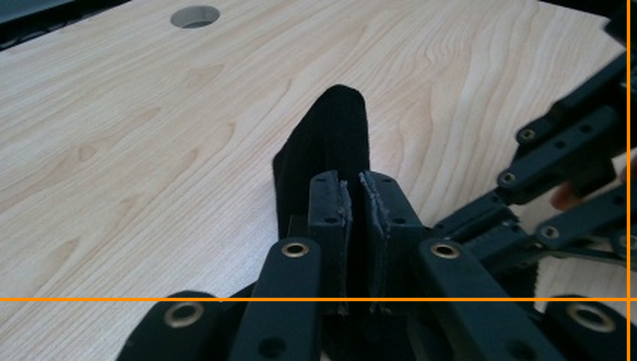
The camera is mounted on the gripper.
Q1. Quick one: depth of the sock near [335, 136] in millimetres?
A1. 111mm

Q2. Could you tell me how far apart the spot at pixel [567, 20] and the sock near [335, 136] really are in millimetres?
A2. 359mm

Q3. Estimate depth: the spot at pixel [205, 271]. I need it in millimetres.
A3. 166mm

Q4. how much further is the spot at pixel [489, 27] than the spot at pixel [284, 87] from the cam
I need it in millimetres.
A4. 58mm

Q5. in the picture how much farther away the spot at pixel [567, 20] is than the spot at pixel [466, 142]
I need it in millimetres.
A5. 106mm

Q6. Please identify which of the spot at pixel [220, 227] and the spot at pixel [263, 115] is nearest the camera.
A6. the spot at pixel [220, 227]

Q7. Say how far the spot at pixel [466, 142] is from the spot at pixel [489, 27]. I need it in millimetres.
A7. 171mm

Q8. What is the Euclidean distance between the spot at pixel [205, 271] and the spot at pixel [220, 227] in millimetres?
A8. 26mm

